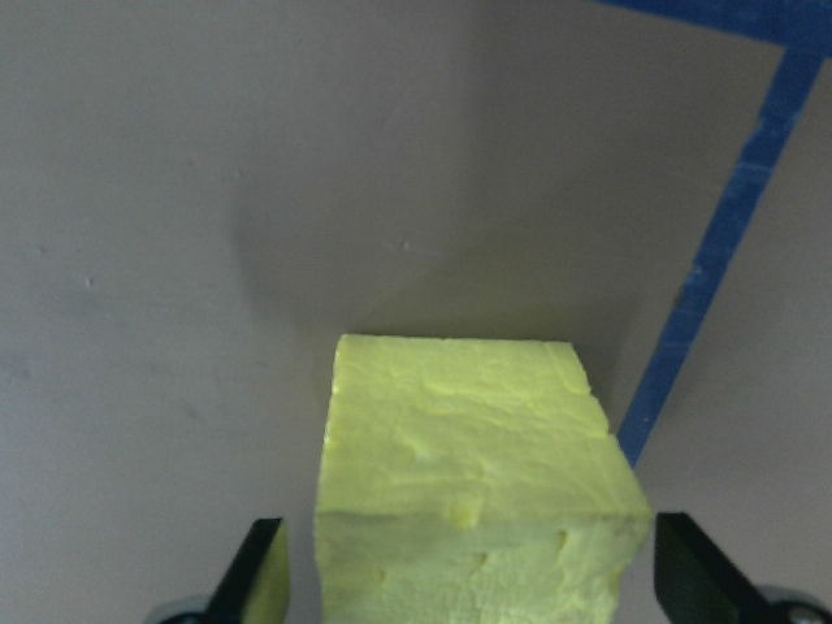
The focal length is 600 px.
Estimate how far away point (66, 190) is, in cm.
13.3
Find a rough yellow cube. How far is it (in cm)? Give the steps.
Pixel: (481, 499)
Edges: (320, 479), (635, 479)
Size in pixels = 635 − 320 = 315 px
Physical size ≈ 6.1 cm
Distance from the camera = focal length × physical size ÷ size in pixels = 600 × 6.1 ÷ 315 = 11.6 cm
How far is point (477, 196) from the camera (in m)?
0.14
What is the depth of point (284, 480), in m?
0.18
